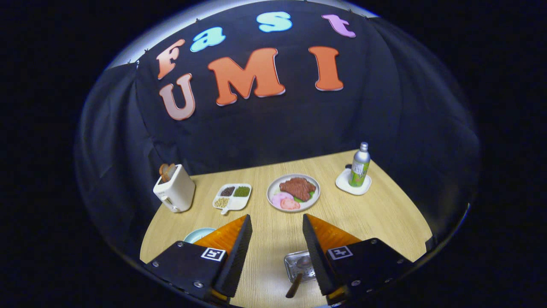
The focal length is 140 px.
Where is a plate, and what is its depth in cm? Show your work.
Location: (274, 191)
Edge pixels: (266, 192), (319, 192)
Size in the image = 319 − 266 = 53 px
True size ≈ 20.6 cm
Distance from the camera = focal length × true size ÷ size in the image = 140 × 20.6 ÷ 53 = 54.4 cm
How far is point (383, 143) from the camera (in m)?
0.73
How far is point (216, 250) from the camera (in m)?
0.07
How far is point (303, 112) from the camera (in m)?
0.66
